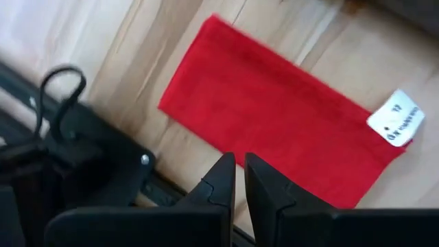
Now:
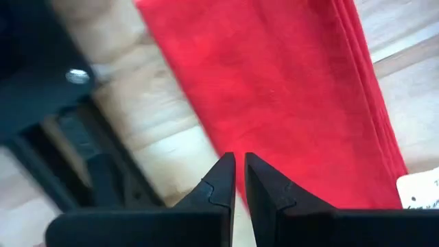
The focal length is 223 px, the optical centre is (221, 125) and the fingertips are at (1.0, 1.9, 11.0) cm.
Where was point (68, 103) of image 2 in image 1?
[145, 177]
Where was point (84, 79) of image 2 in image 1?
[149, 159]
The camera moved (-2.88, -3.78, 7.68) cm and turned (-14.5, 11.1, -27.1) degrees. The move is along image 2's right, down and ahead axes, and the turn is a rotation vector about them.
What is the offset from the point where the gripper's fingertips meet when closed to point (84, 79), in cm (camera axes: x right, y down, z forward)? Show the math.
Match in image 1: (149, 159)
Lens distortion: small, but the shift is too small to rely on once the turn is undone
Estimated depth: about 14.2 cm
Right of the camera = (x - centre x) * depth / focal length = (84 - 221) * 14.2 / 223 = -8.7 cm
Down from the camera = (y - centre y) * depth / focal length = (79 - 125) * 14.2 / 223 = -2.9 cm
From the fingertips = (right, down, depth) - fingertips = (-8.7, -2.9, 14.2) - (1.0, 1.9, 11.0) = (-9.7, -4.8, 3.2) cm
If I closed now, would that point be between the fingertips? no
